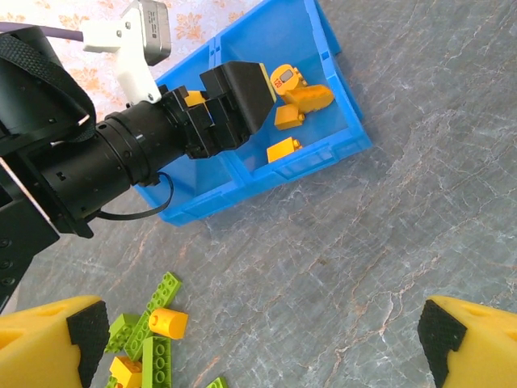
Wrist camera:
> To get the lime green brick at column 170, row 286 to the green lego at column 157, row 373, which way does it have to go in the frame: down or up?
down
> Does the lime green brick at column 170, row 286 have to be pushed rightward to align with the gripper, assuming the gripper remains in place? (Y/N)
Y
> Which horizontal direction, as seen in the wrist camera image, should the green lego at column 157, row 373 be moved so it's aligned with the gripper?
right
